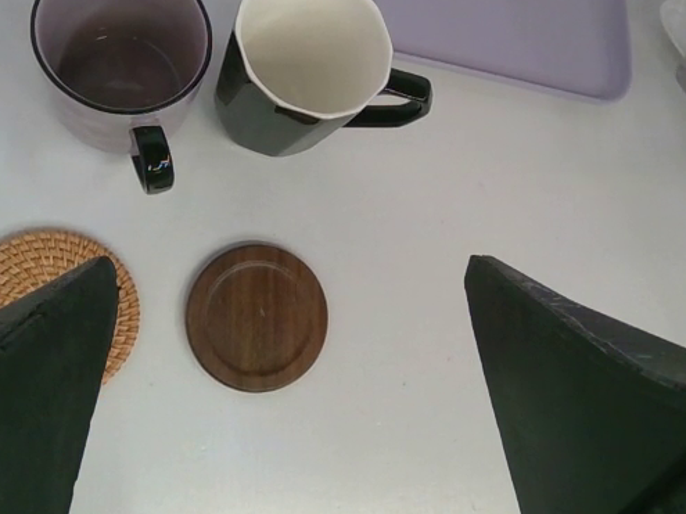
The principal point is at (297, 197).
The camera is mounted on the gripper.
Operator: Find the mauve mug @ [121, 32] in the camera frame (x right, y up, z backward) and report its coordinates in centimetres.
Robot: (-11.0, 10.3, -36.9)
